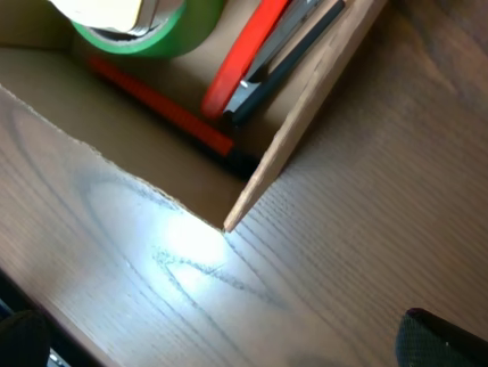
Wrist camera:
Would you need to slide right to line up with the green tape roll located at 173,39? No.
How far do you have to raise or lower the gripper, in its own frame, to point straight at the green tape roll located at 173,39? Up by 69 millimeters.
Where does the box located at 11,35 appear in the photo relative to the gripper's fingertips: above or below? Above.
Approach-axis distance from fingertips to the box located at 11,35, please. About 182 millimeters.
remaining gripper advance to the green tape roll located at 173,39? About 160 millimeters.
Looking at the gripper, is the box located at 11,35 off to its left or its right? Left.
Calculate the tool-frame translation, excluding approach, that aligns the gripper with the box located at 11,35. Left by 133 millimeters and up by 71 millimeters.
